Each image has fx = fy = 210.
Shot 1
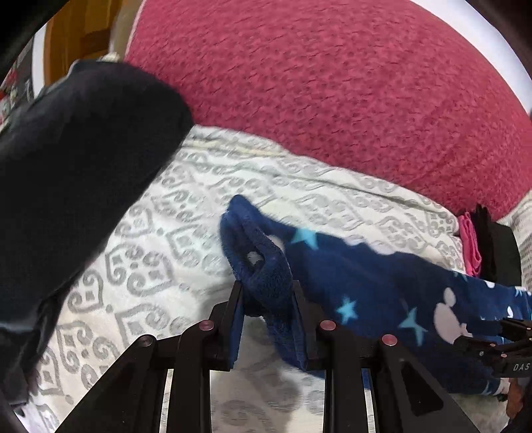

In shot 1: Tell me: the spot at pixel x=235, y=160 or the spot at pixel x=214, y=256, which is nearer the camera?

spot at pixel x=214, y=256

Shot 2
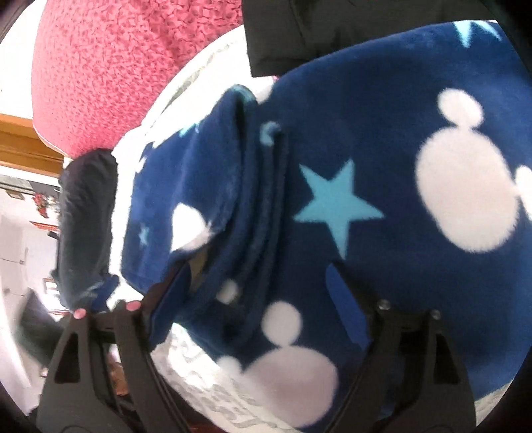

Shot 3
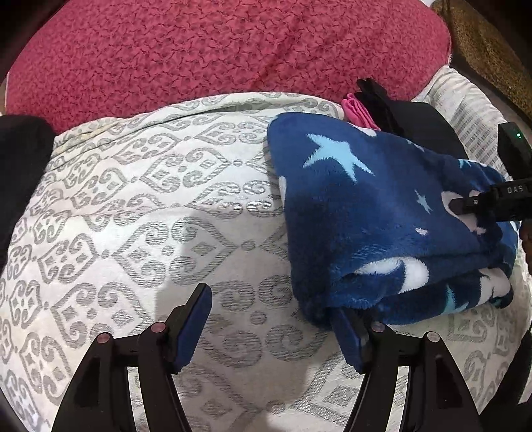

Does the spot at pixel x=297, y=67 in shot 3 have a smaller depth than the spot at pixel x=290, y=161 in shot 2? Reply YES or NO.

NO

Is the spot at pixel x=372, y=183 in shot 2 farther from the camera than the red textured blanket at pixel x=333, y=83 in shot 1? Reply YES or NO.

NO

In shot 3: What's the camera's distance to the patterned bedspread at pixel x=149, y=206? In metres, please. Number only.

0.198

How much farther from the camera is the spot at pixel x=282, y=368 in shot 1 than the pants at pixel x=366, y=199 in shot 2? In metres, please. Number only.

0.081

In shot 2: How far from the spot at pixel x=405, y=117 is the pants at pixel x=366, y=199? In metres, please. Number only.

0.053

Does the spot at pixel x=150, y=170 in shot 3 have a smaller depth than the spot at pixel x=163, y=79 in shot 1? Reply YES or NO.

YES

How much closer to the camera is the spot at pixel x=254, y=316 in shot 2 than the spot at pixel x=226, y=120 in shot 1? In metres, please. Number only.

0.260

